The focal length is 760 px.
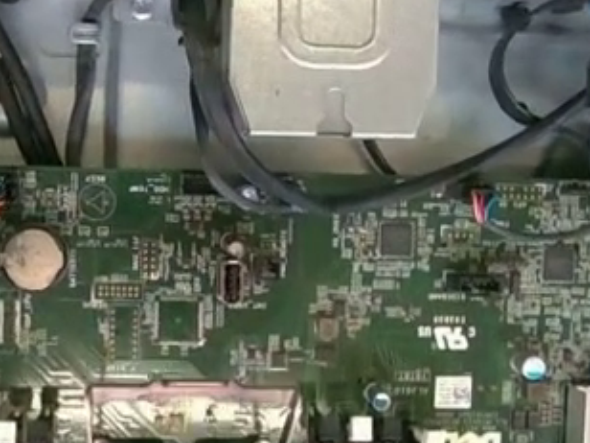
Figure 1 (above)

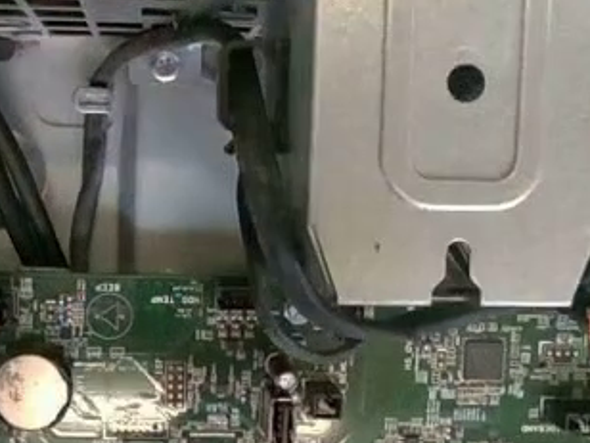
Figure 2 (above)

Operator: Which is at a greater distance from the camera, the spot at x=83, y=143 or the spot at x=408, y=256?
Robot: spot at x=83, y=143
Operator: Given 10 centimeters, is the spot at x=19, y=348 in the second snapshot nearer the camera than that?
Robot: no
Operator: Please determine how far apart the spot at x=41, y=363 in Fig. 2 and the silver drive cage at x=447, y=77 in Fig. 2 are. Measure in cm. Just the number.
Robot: 12.5
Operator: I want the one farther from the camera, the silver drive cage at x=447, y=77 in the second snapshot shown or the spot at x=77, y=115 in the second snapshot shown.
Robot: spot at x=77, y=115 in the second snapshot shown
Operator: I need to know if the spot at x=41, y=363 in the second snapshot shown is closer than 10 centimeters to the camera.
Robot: no
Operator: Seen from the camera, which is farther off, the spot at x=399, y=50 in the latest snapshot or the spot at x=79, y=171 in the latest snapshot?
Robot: spot at x=79, y=171 in the latest snapshot
